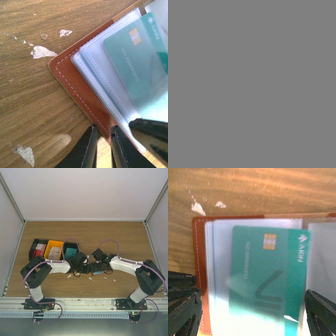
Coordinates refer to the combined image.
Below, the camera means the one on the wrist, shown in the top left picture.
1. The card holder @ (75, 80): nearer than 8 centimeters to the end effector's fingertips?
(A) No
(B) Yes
B
